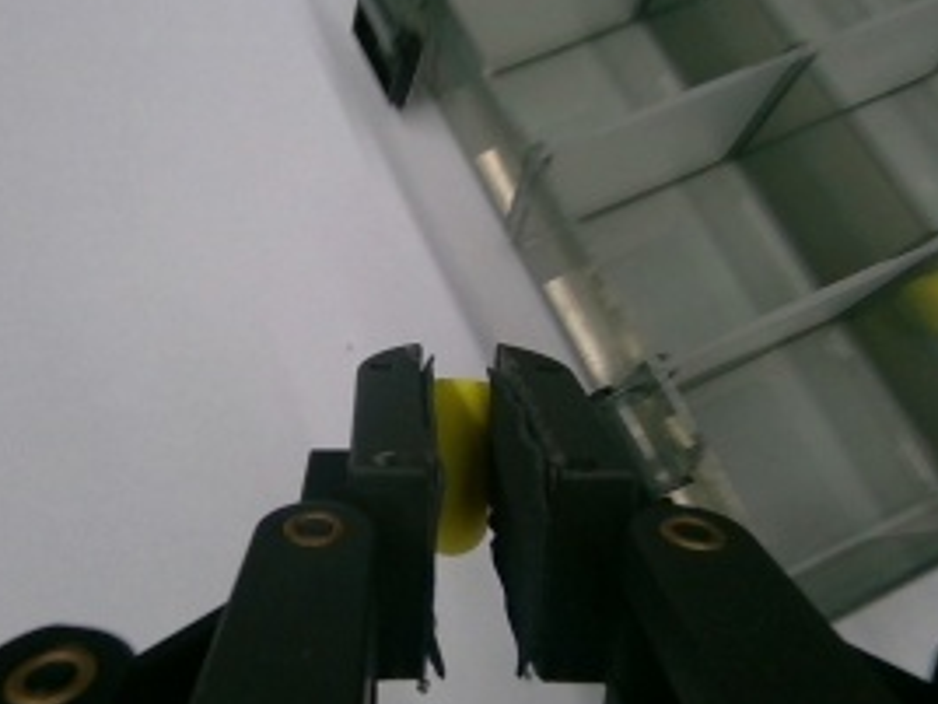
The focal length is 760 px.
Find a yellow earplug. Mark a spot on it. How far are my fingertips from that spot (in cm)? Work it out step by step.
Where the fingertips would meet: at (440, 394), depth ≈ 11.2 cm
Yellow earplug: at (467, 520), depth ≈ 8.9 cm
Ahead = object depth - fingertip depth = 8.9 - 11.2 = -2.3 cm
Right of the fingertips ≈ 0.1 cm
Down from the fingertips ≈ 1.3 cm
Distance = sqrt(ahead^2 + right^2 + down^2) = sqrt((-2.3)^2 + 0.1^2 + 1.3^2) = 2.6 cm
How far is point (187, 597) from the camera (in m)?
0.167
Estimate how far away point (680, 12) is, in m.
0.191
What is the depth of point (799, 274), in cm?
18.5
